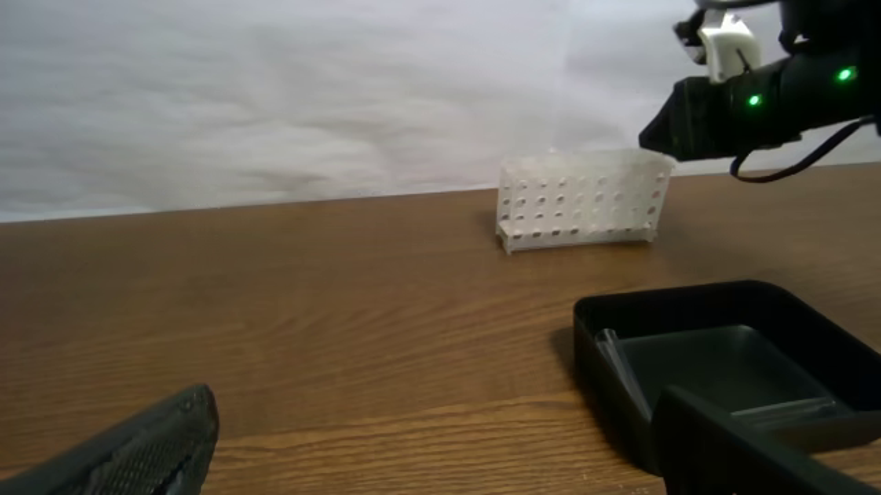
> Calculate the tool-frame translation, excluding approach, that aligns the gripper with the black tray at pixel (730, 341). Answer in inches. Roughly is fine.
9 in right; 6 in down
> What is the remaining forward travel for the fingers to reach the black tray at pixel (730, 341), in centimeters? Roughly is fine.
about 23 cm
